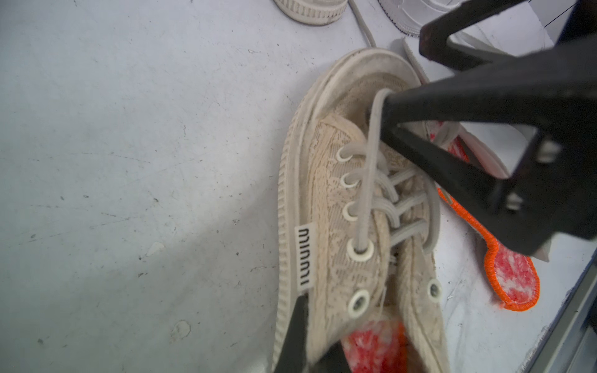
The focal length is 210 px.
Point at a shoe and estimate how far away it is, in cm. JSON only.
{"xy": [359, 202], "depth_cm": 8.6}
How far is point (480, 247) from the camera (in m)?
0.204
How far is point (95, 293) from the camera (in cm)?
11.0
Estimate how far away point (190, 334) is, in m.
0.118
